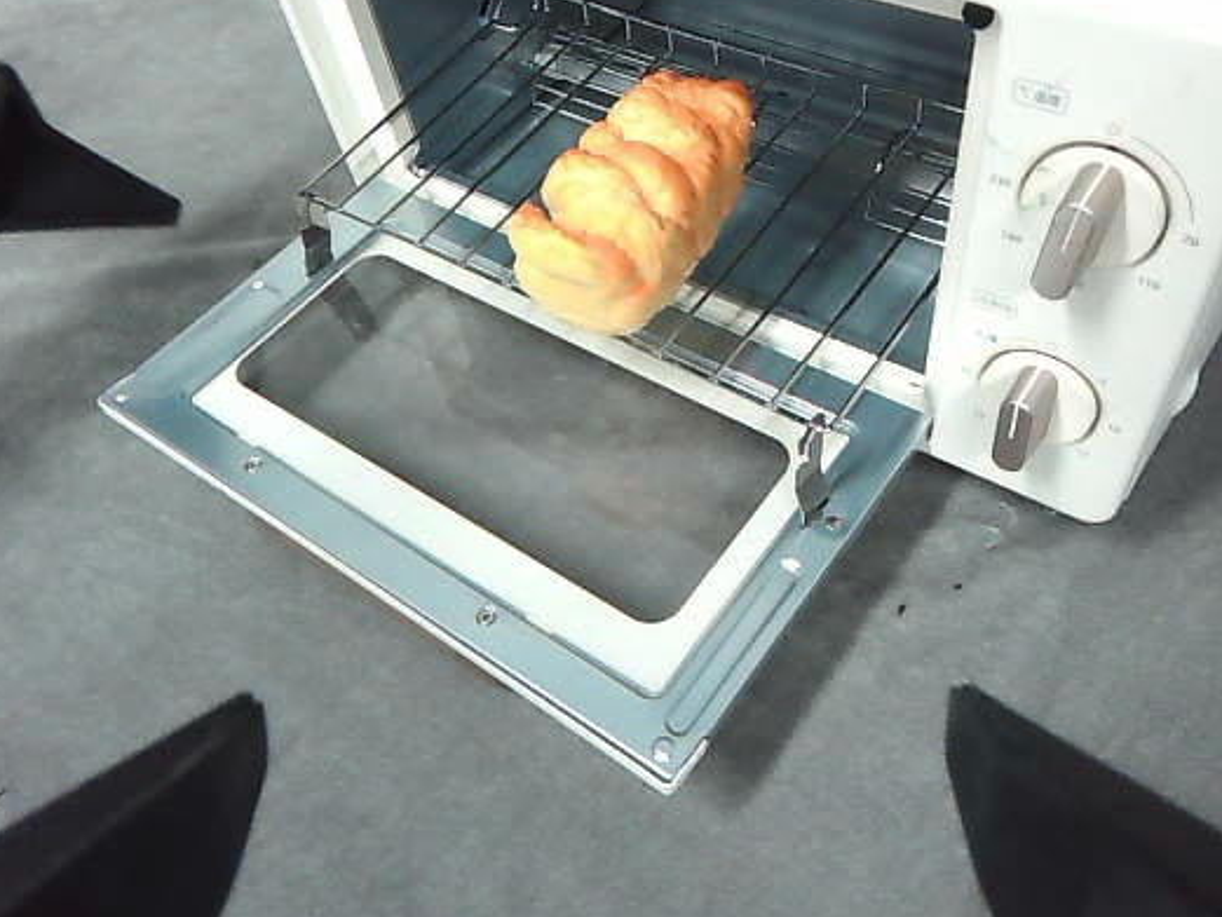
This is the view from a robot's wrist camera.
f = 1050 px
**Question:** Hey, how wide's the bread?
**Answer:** about 57 mm

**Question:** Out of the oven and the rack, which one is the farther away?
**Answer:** the rack

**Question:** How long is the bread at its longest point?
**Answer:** about 105 mm

